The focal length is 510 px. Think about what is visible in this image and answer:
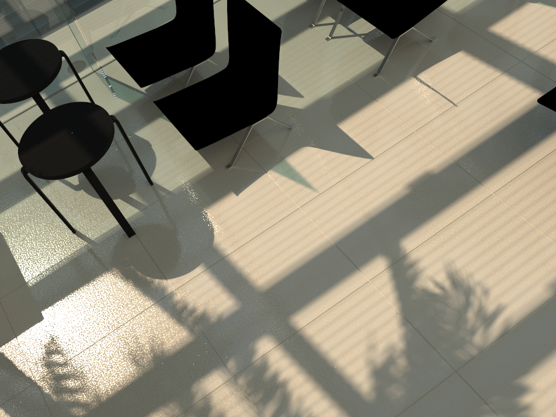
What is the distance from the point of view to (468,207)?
3.72 metres

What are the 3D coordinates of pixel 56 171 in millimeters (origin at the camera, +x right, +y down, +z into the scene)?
(-1460, -238, 3433)

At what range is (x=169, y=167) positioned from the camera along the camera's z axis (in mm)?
4382

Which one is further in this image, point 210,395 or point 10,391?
point 10,391

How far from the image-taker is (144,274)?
149 inches

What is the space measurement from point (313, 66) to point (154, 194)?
185cm

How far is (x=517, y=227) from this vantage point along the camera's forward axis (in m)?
3.56

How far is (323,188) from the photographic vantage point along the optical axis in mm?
4013

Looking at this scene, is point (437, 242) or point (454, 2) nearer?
point (437, 242)

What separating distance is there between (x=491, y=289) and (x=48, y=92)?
4352 millimetres

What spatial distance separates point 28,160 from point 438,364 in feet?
9.89

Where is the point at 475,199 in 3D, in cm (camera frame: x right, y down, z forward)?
(142, -6, 376)

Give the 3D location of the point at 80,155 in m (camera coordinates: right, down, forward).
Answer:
(-1.32, -0.35, 3.49)

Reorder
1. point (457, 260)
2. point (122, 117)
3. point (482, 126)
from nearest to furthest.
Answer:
point (457, 260), point (482, 126), point (122, 117)

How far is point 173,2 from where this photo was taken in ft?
17.6

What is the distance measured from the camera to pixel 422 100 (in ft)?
14.5

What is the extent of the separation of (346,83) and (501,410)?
9.73ft

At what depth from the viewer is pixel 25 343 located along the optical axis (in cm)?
356

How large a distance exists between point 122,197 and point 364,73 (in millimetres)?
2335

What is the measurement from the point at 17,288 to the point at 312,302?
90.4 inches

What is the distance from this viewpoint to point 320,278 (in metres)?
3.54

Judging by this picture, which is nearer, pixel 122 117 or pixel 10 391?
pixel 10 391

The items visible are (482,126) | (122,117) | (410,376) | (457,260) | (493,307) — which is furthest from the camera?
(122,117)
